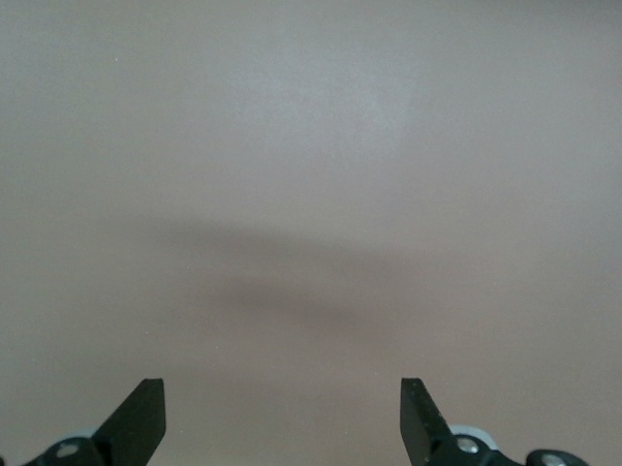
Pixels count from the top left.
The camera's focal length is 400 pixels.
Prompt: I need the actual distance from the spot at (398, 43) to the spot at (238, 221), not the on-screen one.
Response: ~0.308 m

Prompt: Distance, the spot at (592, 119) to the spot at (114, 31)?
Response: ~0.623 m

Prompt: Distance, the spot at (43, 221) to the spot at (507, 126)?
Response: ~0.637 m

Prompt: Could you estimate how far the spot at (114, 31) is from the camera?
Response: ~0.500 m

Prompt: the depth at the spot at (238, 221)?
Response: ~0.545 m

Prompt: By how much does the camera's distance to the spot at (507, 126) exceed its distance to the spot at (410, 424)?
Response: ~0.386 m

